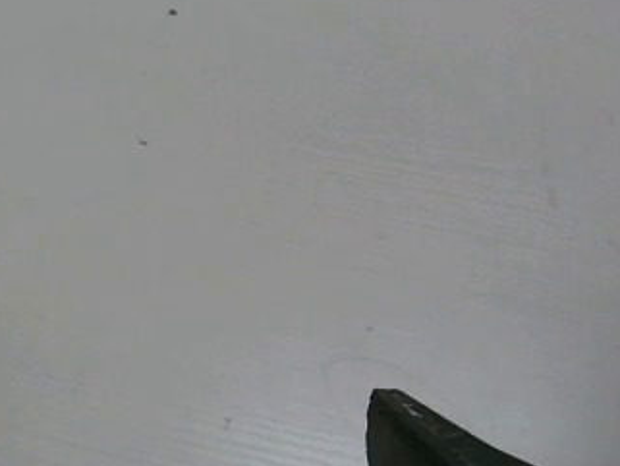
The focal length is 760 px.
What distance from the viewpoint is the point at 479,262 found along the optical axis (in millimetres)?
358

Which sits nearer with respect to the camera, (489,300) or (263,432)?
(263,432)

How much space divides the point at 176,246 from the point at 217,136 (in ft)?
0.233

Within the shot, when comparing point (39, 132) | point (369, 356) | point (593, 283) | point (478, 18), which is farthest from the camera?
point (478, 18)

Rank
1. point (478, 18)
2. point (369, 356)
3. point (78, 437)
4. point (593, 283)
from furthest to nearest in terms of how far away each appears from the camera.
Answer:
point (478, 18) > point (593, 283) > point (369, 356) > point (78, 437)

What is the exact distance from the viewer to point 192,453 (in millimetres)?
298

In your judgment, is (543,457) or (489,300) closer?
(543,457)

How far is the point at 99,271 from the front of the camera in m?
0.347

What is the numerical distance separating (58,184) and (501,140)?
0.222m

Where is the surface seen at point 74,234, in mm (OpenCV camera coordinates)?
(-114, 0, 359)

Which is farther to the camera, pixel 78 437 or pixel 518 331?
pixel 518 331

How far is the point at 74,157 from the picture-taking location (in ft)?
1.272

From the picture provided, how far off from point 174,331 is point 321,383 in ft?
0.224

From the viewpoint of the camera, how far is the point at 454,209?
37.5cm

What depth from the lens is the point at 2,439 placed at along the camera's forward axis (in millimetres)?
296

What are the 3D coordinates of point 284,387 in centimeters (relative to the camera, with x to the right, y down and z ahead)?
(-1.1, 6.5, 31.7)

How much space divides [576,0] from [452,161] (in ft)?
0.459

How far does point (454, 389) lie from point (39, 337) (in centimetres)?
18.0

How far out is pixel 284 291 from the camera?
13.58 inches

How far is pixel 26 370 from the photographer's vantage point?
31.5cm

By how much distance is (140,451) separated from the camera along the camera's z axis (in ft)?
0.974

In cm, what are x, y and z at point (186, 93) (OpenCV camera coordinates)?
(-6.7, -7.5, 41.6)

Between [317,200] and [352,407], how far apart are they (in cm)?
10.8
